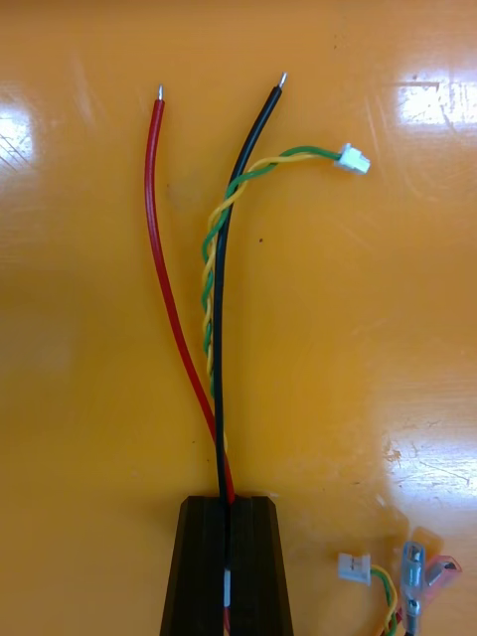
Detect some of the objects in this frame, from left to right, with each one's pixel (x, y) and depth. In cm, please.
1. red wire: [155, 123]; 7.5 cm
2. twisted green yellow cable: [236, 188]; 7.9 cm
3. black wire: [275, 92]; 7.3 cm
4. white plastic connector: [350, 567]; 10.1 cm
5. white plastic connector: [352, 159]; 7.5 cm
6. blue crimp connector: [412, 584]; 10.0 cm

